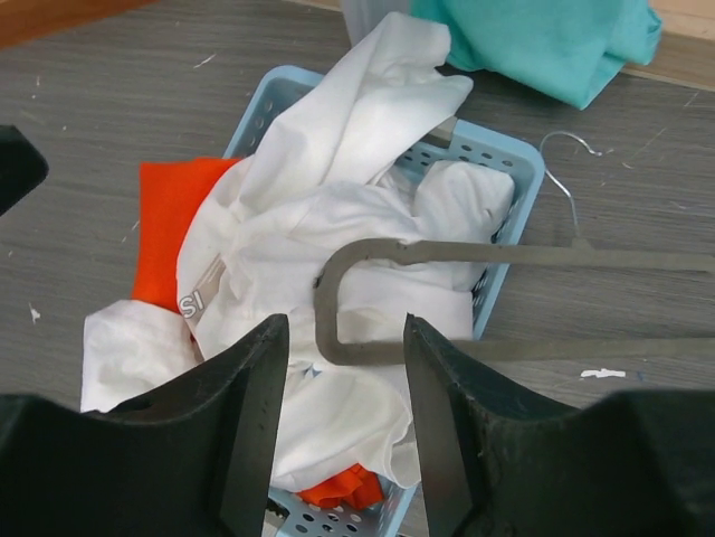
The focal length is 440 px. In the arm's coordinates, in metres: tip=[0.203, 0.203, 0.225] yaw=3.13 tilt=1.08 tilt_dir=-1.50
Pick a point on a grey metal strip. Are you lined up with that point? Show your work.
Grey metal strip: pixel (378, 352)
Spot straight below the gripper: (374, 338)
Gap right in the picture ≈ 0.002 m
Gap up in the picture ≈ -0.007 m
Picture right, in the arm's axes = (cos(yaw), sin(yaw)) = (cos(3.13), sin(3.13)) = (-1.000, 0.012)
Picture up, in the arm's axes = (-sin(yaw), cos(yaw)) = (-0.012, -1.000)
Move = gap right * picture right + gap up * picture up = 0.002 * (-1.000, 0.012) + (-0.007) * (-0.012, -1.000) = (-0.002, 0.007) m
Goal = tip + move = (0.203, 0.203) + (-0.002, 0.007) = (0.201, 0.210) m
Distance to move = sqrt((-0.002)^2 + 0.007^2) = 0.007 m
Lined up (within 0.02 m)? 0.007 < 0.02, so yes
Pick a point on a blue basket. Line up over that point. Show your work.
Blue basket: pixel (475, 144)
Spot straight below the gripper: (374, 338)
Gap right in the picture ≈ 0.065 m
Gap up in the picture ≈ 0.130 m
Picture right, in the arm's axes = (cos(yaw), sin(yaw)) = (cos(3.13), sin(3.13)) = (-1.000, 0.012)
Picture up, in the arm's axes = (-sin(yaw), cos(yaw)) = (-0.012, -1.000)
Move = gap right * picture right + gap up * picture up = 0.065 * (-1.000, 0.012) + 0.130 * (-0.012, -1.000) = (-0.067, -0.129) m
Goal = tip + move = (0.203, 0.203) + (-0.067, -0.129) = (0.136, 0.074) m
Distance to move = sqrt((-0.067)^2 + (-0.129)^2) = 0.145 m
Already lined up (within 0.02 m)? 0.145 >= 0.02, so no
